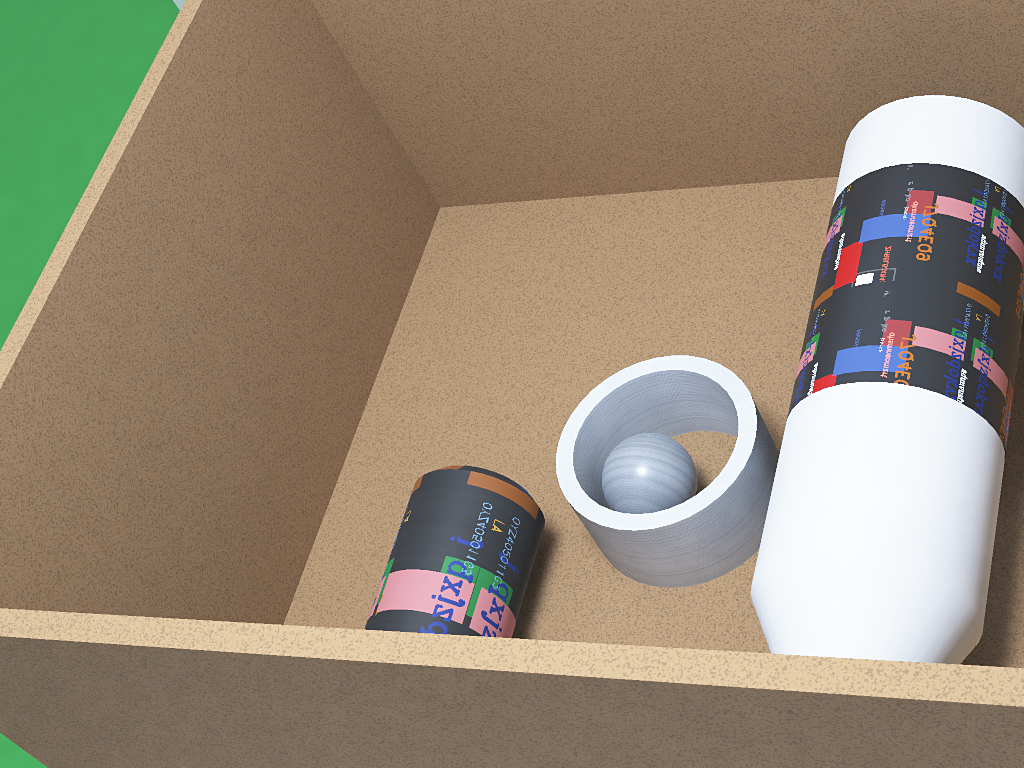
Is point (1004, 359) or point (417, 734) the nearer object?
point (417, 734)

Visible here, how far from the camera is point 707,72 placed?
815 millimetres

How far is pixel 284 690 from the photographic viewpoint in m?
0.54

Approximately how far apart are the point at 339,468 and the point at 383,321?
89 millimetres

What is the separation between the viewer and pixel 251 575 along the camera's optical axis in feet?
2.61

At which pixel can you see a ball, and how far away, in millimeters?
(648, 475), 734 millimeters

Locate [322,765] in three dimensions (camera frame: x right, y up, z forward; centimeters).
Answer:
(-6.7, -13.4, 59.4)

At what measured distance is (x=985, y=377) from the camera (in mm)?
664

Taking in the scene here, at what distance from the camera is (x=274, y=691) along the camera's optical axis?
1.789 ft

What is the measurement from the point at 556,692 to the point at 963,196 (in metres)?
0.33

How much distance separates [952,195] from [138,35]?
2.33 meters

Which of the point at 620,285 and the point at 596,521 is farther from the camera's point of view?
the point at 620,285

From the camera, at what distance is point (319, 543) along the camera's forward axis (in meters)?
0.84

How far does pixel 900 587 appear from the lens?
608 mm

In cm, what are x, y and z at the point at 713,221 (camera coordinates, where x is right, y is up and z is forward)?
(10.4, 8.4, 86.7)

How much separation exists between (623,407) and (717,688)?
324mm

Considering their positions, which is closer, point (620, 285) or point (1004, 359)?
point (1004, 359)

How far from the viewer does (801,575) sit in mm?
622
